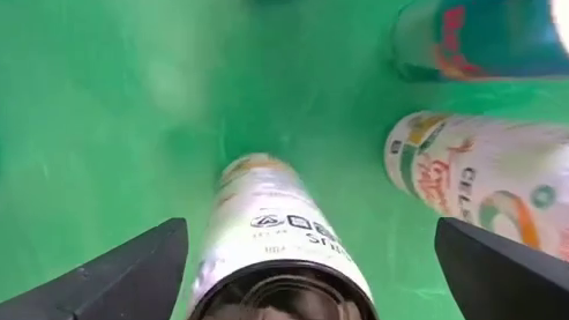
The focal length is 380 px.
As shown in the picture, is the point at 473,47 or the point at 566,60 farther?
the point at 473,47

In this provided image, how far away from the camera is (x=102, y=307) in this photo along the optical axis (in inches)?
2.51

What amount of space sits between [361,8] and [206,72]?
4.17 inches

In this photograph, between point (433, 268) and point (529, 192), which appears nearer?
point (529, 192)

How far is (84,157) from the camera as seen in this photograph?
236 millimetres

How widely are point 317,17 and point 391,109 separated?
0.250ft

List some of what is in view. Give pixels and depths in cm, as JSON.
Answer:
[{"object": "canned beverage", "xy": [282, 303], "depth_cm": 9.7}]

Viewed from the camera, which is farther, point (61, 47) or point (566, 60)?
point (61, 47)

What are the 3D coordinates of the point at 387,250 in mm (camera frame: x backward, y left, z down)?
(-270, -75, 66)

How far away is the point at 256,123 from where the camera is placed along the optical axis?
24.4 centimetres

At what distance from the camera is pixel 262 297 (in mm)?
96

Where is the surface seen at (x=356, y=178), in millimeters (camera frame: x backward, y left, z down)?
(-258, -49, 13)

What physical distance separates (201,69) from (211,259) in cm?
15.5

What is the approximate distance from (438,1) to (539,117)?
0.143 meters

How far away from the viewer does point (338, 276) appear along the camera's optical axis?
96 millimetres

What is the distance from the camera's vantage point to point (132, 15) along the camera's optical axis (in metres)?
0.226

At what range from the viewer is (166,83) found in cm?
23.4

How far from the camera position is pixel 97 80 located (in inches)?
9.04
